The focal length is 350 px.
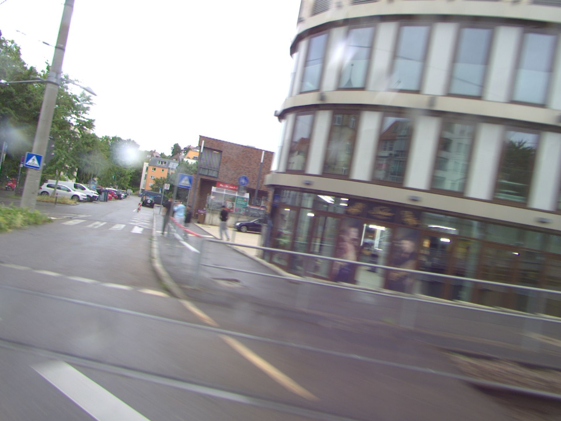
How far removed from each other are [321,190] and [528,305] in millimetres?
7981

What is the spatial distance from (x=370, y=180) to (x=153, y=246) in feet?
25.5

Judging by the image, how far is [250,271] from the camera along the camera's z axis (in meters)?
9.46

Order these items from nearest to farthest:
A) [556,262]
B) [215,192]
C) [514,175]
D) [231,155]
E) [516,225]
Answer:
[516,225] < [556,262] < [514,175] < [215,192] < [231,155]

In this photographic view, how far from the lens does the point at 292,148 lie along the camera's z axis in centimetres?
1313

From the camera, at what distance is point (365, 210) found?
11.1 meters

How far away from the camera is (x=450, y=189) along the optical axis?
1035cm

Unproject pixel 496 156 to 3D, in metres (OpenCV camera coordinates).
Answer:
(6.49, -1.54, 10.12)

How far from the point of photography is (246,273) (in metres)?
9.02

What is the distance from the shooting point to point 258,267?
10.4m

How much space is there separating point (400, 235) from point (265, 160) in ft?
104

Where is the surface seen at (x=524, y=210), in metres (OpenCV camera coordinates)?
(7.09, 0.00, 9.72)

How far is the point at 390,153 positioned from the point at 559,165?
4848 mm

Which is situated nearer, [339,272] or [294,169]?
[339,272]

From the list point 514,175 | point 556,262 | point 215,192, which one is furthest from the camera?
point 215,192

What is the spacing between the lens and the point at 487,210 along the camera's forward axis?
9.90 meters

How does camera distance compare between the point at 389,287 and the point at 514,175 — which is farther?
the point at 514,175

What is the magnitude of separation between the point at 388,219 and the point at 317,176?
9.40 ft

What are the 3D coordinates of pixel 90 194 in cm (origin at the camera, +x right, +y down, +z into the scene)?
(-2065, -165, 3879)

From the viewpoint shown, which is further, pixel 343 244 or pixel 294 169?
pixel 294 169

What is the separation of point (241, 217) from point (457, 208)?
82.8ft

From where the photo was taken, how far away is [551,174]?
984 centimetres

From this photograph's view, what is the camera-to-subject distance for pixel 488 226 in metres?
10.0
